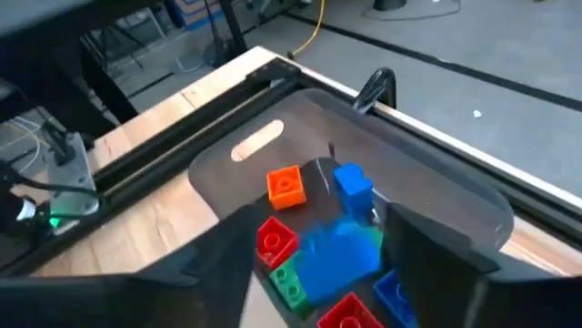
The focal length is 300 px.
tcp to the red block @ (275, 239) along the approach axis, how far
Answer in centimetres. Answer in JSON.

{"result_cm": 10.6}

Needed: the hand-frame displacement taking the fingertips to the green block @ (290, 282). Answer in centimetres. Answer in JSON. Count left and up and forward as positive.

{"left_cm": 1.5, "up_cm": -9.3, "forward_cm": 6.7}

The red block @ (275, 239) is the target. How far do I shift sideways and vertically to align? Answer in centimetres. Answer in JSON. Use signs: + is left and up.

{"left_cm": 2.7, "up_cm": -8.4}

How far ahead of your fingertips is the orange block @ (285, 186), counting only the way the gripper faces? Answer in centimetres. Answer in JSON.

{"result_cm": 15.4}

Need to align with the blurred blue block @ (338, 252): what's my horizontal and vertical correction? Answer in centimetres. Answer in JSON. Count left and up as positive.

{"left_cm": -2.0, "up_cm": -7.7}

